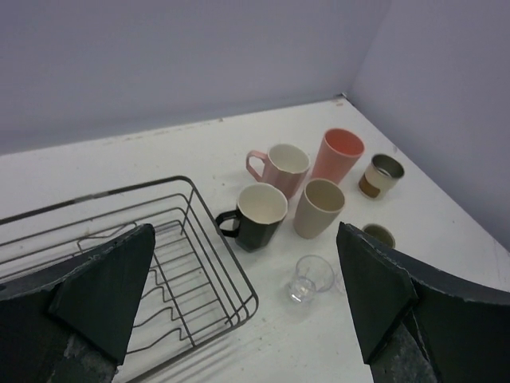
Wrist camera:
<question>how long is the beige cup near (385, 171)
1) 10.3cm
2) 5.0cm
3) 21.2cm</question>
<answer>1) 10.3cm</answer>
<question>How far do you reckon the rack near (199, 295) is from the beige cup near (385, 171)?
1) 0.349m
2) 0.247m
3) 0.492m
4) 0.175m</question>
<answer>3) 0.492m</answer>
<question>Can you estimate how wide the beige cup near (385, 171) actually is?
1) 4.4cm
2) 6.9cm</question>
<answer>2) 6.9cm</answer>
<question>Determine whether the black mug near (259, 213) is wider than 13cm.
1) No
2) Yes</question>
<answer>1) No</answer>
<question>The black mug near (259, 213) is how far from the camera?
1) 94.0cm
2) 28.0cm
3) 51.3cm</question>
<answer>3) 51.3cm</answer>
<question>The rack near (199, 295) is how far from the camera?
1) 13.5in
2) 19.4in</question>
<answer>2) 19.4in</answer>
